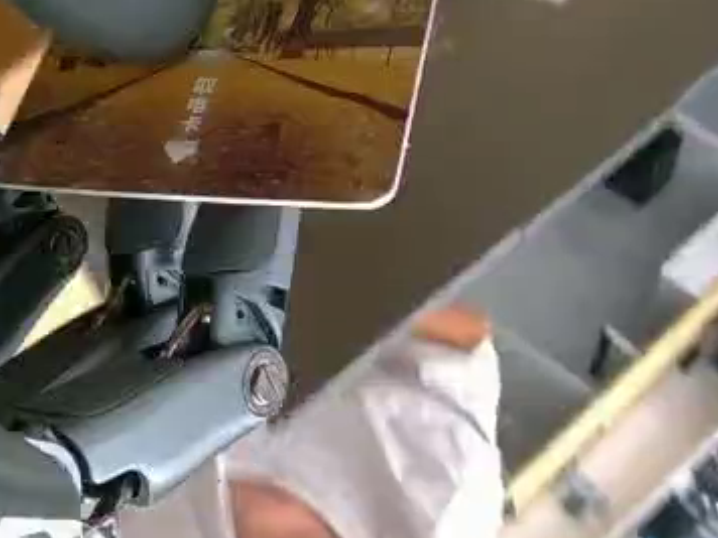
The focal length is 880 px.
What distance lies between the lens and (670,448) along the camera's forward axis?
3219 millimetres

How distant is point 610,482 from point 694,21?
2938mm

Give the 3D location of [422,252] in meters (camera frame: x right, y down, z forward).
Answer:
(0.025, -0.007, 0.375)

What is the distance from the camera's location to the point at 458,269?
0.37m

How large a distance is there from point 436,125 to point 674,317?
275.9 cm

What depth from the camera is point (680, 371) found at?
3.33 metres

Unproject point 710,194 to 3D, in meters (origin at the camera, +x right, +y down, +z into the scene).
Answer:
(1.178, -0.264, 3.213)

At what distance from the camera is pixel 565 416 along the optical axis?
285.1 centimetres

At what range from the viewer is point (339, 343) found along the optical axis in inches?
13.87

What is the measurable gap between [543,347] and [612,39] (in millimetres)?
2617

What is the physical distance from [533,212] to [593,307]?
275.4 cm

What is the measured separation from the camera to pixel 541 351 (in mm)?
2954

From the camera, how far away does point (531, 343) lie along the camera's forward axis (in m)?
2.99

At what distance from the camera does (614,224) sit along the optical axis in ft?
10.46

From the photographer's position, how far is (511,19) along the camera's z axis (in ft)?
1.55

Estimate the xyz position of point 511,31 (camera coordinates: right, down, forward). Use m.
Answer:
(0.077, -0.124, 0.464)
